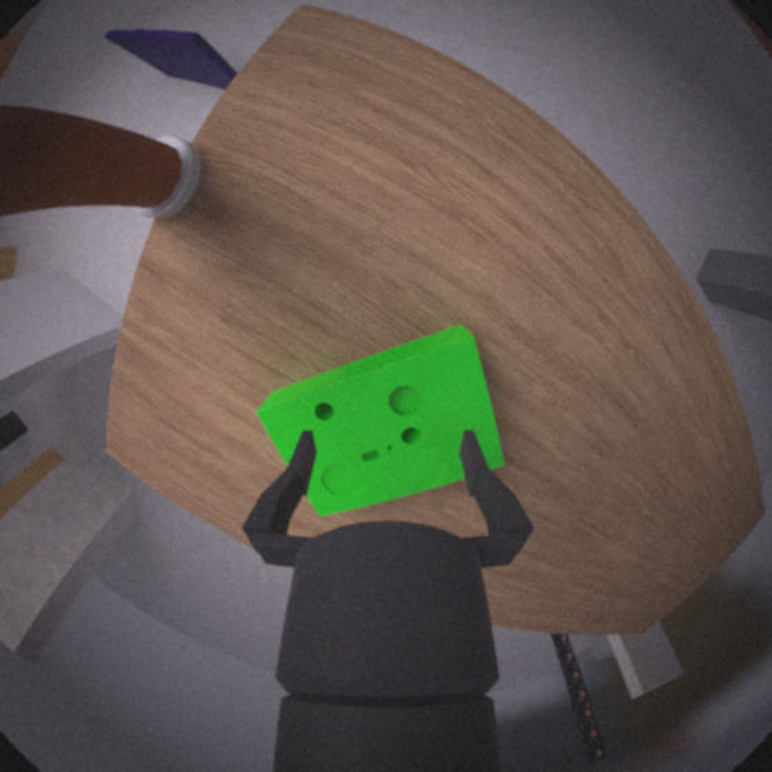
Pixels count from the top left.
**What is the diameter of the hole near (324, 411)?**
1.8 centimeters.

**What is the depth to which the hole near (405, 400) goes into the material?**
0.8 centimeters.

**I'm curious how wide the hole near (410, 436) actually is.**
1.8 centimeters.

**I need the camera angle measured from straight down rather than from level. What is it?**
22°.

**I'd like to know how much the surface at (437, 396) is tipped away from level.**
0°.

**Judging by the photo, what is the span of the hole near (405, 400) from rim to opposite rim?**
2.8 centimeters.

